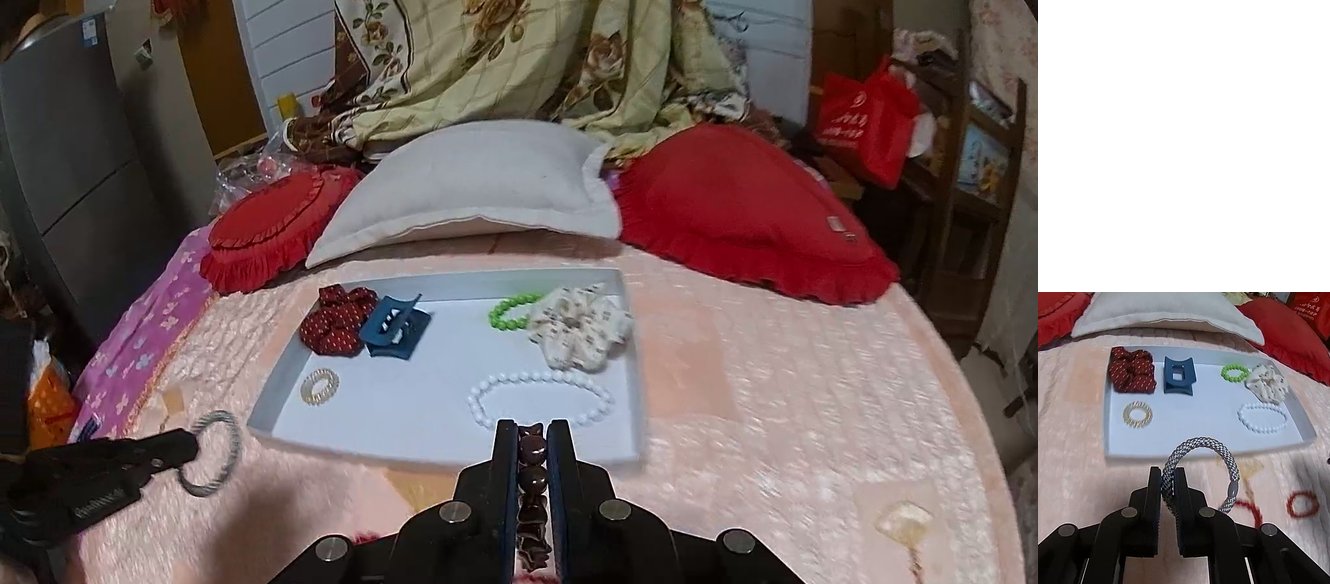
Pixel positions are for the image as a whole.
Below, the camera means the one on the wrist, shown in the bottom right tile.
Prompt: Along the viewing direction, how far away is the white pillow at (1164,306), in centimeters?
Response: 36.4cm.

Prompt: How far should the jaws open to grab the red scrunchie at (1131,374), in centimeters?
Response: 7.2cm.

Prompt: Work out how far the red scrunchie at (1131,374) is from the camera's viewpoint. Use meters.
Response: 0.306m.

